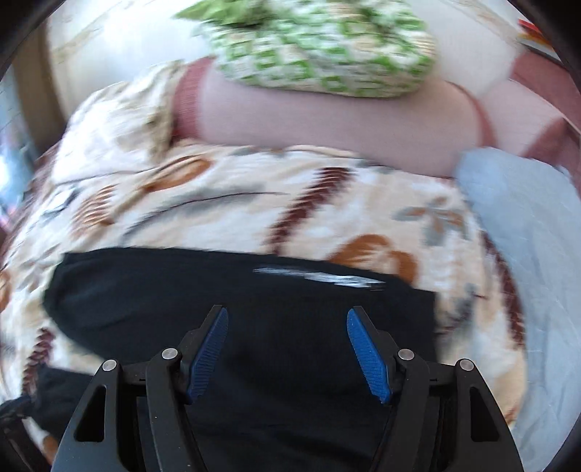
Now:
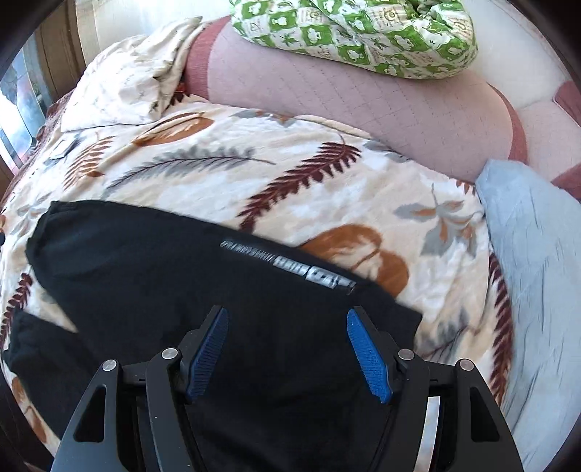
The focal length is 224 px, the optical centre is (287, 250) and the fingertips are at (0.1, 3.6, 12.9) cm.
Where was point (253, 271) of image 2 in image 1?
[285, 288]
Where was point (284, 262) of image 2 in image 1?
[318, 275]
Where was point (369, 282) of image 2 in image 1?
[389, 276]
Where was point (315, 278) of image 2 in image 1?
[343, 282]
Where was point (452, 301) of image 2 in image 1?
[458, 279]
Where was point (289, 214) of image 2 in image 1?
[310, 235]
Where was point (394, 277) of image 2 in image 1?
[406, 269]
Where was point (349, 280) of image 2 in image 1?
[373, 279]
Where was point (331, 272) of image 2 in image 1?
[355, 276]
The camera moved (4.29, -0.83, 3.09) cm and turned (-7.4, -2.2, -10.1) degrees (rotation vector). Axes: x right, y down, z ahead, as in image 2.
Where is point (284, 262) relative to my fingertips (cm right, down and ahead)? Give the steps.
Match in image 1: (318, 275)
Lens distortion: small
Without the rotation = (318, 275) rotated by (7.4, 2.2, 10.1) degrees = (324, 252)
Parallax in x = 324 − 284 = 40 px
Pixels from centre = 324 − 287 = 37 px
Depth = (focal length × move right − pixels from centre × move ahead) ÷ parallax = (224 × 4.29 − 37 × 3.09) ÷ 40 = (960.96 − 114.33) ÷ 40 = 846.63 ÷ 40 = 21.2 cm
Right of the camera = (x − centre x) × depth ÷ focal length = (284 − 287) × 21.2 ÷ 224 = -0.3 cm
Down from the camera = (y − centre y) × depth ÷ focal length = (262 − 250) × 21.2 ÷ 224 = 1.1 cm
Offset = (right, down, depth) − fingertips = (-0.3, 1.1, 21.2) − (0.1, 3.6, 12.9) = (-0.4, -2.5, 8.3) cm
Between the fingers? no
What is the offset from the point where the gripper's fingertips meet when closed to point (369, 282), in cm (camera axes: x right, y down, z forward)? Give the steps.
Match in image 1: (389, 276)
Lens distortion: too large to triangulate
Depth ≈ 20.5 cm
Right of the camera ≈ 8.0 cm
Down from the camera ≈ 3.1 cm
Offset = (right, down, depth) − fingertips = (8.0, 3.1, 20.5) − (0.1, 3.6, 12.9) = (7.9, -0.5, 7.6) cm
Between the fingers? no
